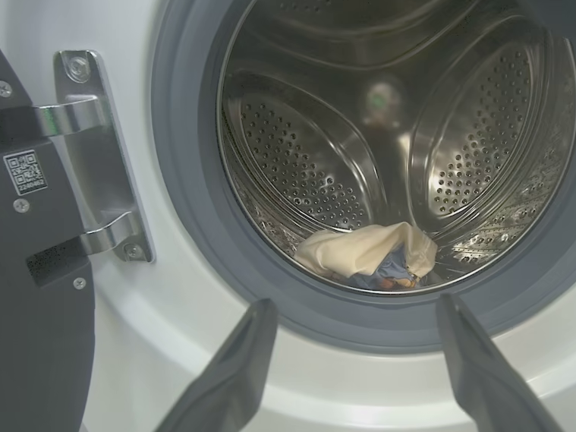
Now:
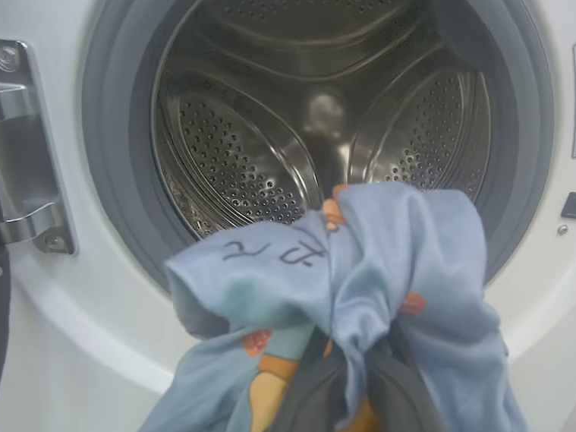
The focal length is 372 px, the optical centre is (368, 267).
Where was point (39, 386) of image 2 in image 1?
[125, 389]
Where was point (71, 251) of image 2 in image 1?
[149, 259]
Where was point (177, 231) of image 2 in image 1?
[247, 233]
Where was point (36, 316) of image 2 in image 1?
[121, 325]
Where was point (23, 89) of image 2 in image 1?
[95, 99]
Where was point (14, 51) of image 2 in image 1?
[85, 61]
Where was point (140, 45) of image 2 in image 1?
[205, 43]
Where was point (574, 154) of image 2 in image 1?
out of view
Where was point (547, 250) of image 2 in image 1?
out of view
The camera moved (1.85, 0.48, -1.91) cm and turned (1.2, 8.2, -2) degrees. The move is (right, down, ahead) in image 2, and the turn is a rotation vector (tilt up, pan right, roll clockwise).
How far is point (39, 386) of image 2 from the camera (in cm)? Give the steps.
Same point in image 1: (125, 389)
Lens distortion: too large to triangulate
Depth: about 30.6 cm
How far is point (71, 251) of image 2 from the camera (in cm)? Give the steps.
Same point in image 1: (149, 259)
Lens distortion: too large to triangulate
Depth: about 26.9 cm
